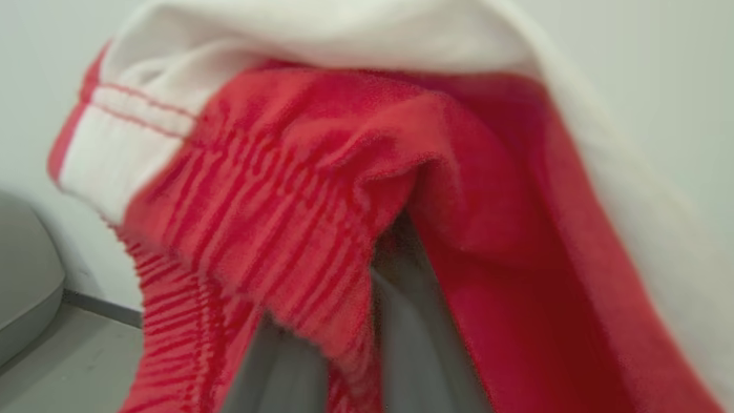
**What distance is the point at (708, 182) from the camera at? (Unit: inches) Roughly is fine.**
Around 17 in.

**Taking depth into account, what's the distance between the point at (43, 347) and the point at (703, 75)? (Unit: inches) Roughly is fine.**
About 43 in apart.

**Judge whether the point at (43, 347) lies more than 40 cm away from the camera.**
Yes.

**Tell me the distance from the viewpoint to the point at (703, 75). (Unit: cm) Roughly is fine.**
Roughly 38 cm from the viewpoint.

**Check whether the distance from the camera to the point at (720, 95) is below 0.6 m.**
Yes.

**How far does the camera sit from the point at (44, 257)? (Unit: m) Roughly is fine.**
Roughly 0.92 m from the viewpoint.

